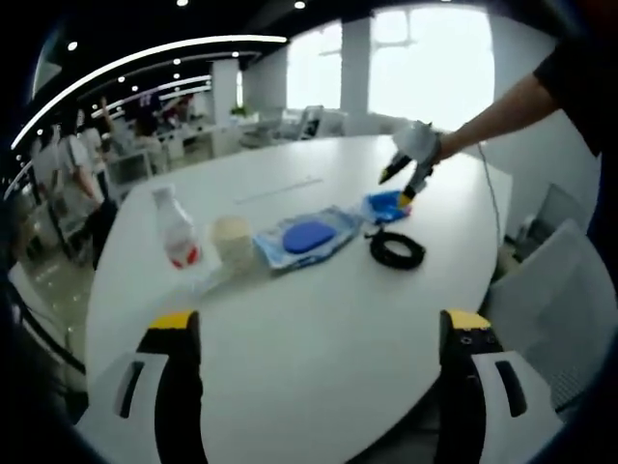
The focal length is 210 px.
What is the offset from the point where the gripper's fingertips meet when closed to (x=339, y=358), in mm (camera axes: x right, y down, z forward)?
(29, 99, 76)

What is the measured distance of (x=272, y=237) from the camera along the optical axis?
37.3 cm

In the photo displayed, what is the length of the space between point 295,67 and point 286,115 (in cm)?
162.3

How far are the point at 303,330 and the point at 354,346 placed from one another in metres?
0.07

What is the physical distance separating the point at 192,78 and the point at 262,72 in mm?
1982

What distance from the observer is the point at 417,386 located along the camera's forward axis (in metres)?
0.16

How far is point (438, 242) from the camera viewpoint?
1.255 feet

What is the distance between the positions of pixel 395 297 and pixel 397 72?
2814 mm

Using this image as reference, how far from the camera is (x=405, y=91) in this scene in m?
1.98

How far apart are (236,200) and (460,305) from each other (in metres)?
0.55

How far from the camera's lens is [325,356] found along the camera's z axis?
0.665 ft

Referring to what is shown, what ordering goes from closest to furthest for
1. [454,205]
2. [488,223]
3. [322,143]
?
1. [488,223]
2. [454,205]
3. [322,143]

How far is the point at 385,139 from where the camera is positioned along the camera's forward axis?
1.51 m

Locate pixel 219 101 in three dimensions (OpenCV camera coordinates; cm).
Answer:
(-249.7, -324.4, 411.4)

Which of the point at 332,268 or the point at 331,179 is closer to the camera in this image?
the point at 332,268

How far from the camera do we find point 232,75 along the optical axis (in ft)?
12.90

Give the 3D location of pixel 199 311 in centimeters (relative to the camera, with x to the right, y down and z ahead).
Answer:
(-16.6, 11.8, 23.8)

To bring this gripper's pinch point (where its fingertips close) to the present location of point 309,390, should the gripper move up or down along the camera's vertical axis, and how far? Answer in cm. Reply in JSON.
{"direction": "down", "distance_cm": 12.1}

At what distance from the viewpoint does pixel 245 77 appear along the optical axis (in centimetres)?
457.5

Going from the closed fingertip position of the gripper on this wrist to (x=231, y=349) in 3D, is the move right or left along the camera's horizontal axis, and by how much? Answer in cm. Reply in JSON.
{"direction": "left", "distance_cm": 10.0}

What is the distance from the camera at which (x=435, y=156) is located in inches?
12.47

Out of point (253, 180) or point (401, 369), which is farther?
point (253, 180)

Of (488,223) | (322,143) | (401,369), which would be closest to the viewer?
(401,369)

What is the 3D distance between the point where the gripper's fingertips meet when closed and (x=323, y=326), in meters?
0.14

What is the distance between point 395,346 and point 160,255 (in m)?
0.43

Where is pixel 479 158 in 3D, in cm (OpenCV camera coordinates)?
(173.4, -74.6, 157.5)

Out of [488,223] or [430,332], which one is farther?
[488,223]
